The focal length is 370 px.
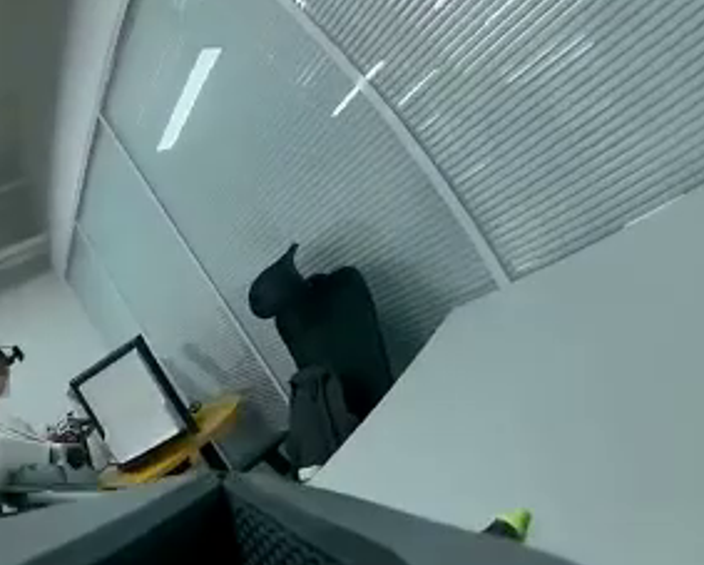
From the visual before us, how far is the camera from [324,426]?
1.096 metres

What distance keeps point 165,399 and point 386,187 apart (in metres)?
1.139

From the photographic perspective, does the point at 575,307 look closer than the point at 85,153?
Yes

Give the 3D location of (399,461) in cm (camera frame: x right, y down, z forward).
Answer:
(8.0, 26.4, 54.5)

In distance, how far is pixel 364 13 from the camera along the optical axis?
2.956ft

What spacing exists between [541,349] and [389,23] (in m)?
0.824

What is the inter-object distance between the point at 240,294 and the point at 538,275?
3.929 feet

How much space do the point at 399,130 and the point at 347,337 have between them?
60.1cm

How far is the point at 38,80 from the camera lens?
74.33 inches

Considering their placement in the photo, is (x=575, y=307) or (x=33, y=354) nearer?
(x=575, y=307)

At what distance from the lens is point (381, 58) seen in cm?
93.6

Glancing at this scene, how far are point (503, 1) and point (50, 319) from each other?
13.350ft

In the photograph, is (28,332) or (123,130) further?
(28,332)

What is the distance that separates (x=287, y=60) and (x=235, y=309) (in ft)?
3.613

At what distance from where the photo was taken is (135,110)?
151.7 centimetres

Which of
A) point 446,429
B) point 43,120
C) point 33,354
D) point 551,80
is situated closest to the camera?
point 446,429

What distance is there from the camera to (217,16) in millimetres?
1095

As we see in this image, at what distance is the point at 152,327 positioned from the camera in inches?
90.93

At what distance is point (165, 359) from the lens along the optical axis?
240.0 centimetres

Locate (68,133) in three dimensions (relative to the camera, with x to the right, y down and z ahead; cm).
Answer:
(-177.9, -102.8, 189.9)

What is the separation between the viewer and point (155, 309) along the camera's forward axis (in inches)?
85.81

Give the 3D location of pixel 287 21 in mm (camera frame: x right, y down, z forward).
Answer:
(-150, -784, 1001)

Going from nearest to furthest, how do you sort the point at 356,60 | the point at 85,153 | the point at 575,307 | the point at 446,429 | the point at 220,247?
1. the point at 446,429
2. the point at 575,307
3. the point at 356,60
4. the point at 220,247
5. the point at 85,153
